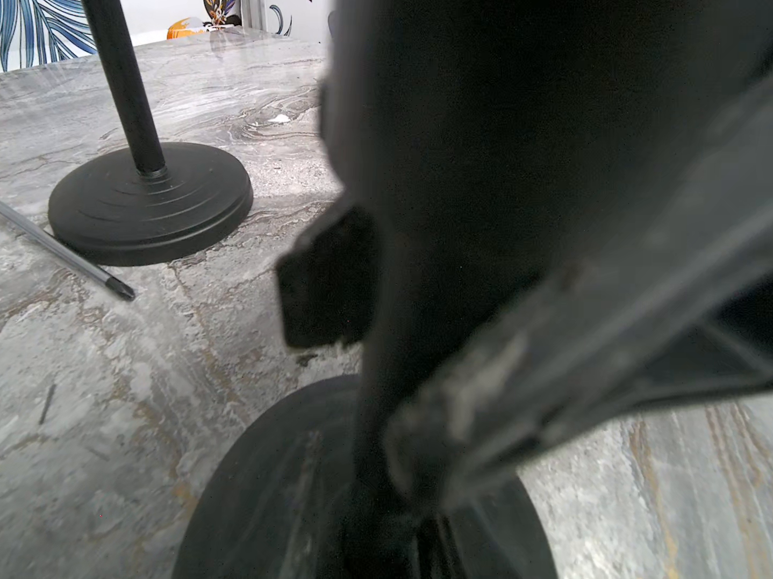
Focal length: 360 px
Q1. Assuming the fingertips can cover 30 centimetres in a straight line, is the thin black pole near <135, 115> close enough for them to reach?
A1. Yes

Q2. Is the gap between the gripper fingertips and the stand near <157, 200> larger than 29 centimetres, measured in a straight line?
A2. No

